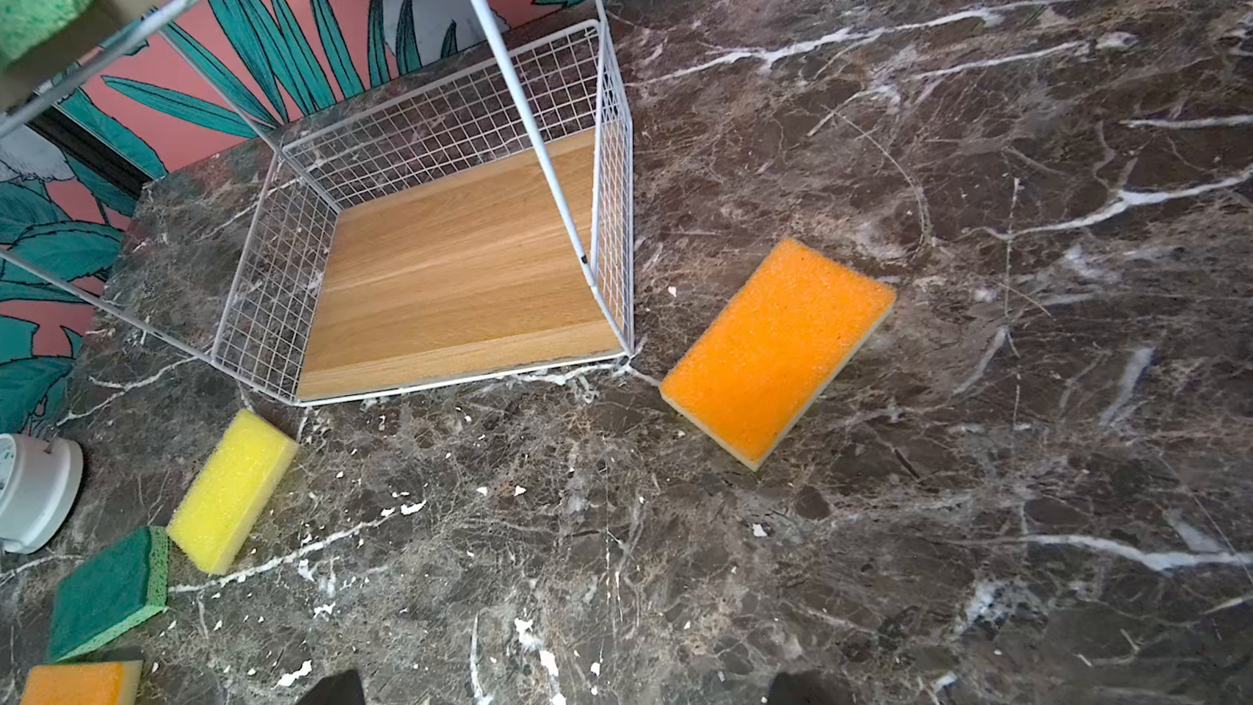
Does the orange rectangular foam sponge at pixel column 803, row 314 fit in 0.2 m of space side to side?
yes
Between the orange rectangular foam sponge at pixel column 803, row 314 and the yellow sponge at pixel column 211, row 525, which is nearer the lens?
The orange rectangular foam sponge, I think.
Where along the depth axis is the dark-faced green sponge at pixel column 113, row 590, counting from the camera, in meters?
The dark-faced green sponge at pixel column 113, row 590 sits about 0.424 m away.
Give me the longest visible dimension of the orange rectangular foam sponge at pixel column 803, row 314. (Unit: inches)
Probably 4.6 in.
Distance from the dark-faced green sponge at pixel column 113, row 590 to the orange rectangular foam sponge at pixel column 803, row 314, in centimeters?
That's roughly 57.4 cm.
